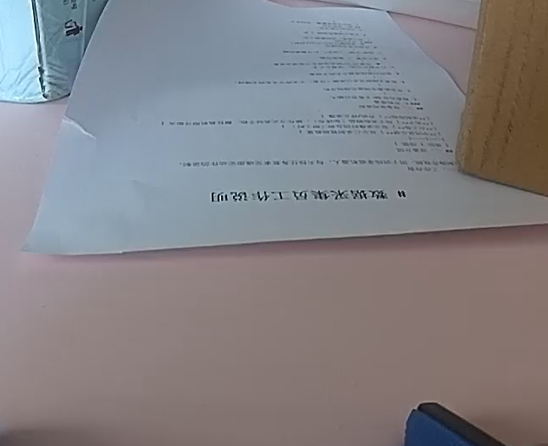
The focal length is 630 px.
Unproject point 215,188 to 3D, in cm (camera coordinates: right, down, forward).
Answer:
(-2.2, -1.3, 23.8)

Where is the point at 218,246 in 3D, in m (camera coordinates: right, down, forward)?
(-0.019, 0.008, 0.210)

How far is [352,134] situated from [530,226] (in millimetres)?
92

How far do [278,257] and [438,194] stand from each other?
0.08 m

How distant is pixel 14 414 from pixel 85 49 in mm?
194

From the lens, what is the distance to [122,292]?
0.617 ft

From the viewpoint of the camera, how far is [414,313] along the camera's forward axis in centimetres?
18.9

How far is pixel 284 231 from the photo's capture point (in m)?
0.22

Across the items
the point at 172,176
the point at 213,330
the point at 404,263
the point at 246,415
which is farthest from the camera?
the point at 172,176

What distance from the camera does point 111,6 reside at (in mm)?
304

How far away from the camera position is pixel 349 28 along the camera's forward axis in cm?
40.6

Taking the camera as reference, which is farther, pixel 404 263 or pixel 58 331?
pixel 404 263

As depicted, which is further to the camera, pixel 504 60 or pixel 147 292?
pixel 504 60

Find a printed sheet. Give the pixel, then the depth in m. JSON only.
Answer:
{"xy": [265, 153], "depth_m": 0.264}

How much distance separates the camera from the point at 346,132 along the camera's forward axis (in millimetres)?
282

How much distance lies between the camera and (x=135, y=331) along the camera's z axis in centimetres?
17.6

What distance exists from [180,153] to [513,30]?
14.1 cm

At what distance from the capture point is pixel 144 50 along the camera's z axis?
0.31 meters
